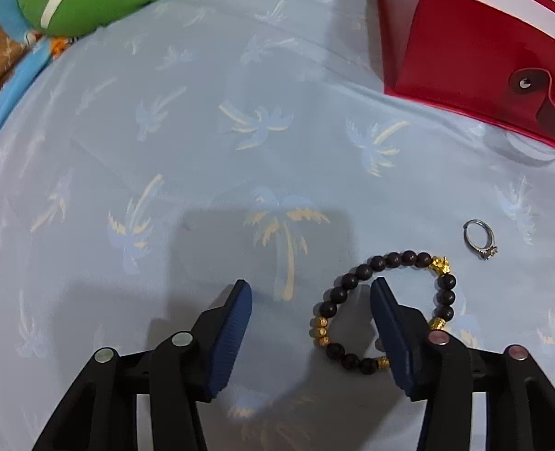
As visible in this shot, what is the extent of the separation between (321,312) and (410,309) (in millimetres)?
43

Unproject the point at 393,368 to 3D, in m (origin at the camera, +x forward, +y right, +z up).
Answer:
(0.079, 0.037, -0.048)

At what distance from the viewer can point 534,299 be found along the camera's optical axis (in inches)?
4.31

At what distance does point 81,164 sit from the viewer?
173mm

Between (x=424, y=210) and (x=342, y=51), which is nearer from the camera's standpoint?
(x=424, y=210)

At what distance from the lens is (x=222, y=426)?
104 mm

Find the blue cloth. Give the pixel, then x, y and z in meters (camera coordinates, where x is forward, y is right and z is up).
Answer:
(217, 142), at (0.167, -0.038, 0.051)

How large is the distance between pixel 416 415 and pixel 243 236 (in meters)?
0.124

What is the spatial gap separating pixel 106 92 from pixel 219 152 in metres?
0.157

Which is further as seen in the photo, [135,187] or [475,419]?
[135,187]

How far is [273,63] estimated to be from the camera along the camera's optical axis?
0.198 meters

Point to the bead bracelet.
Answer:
(350, 281)

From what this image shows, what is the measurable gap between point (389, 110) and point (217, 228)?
0.135 meters

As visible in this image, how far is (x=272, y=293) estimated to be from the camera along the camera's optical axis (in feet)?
0.422

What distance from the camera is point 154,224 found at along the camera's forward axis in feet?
0.484

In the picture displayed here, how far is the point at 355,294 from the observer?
0.125 m

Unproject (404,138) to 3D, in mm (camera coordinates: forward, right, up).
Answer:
(160, 80, 55)

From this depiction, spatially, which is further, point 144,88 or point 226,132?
point 144,88

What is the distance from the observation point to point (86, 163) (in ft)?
0.567
